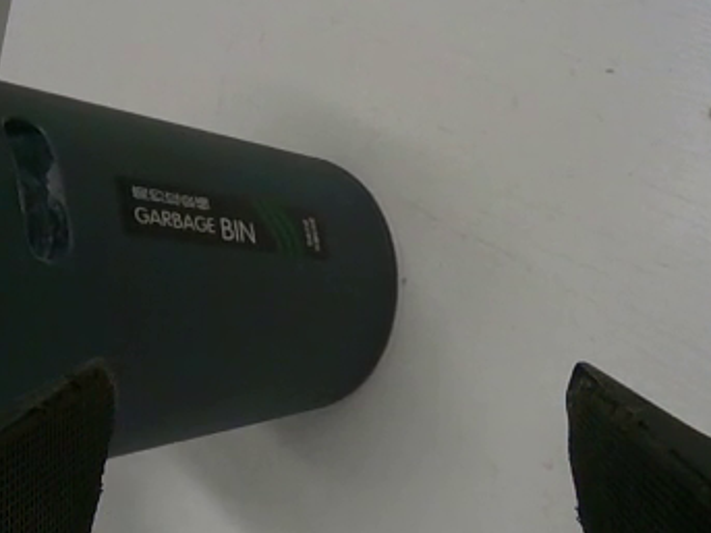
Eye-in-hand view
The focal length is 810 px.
1. Find the bin. Give the pixel, then the depth in cm.
(189, 299), 33.5 cm
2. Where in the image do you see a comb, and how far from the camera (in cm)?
Not in view.
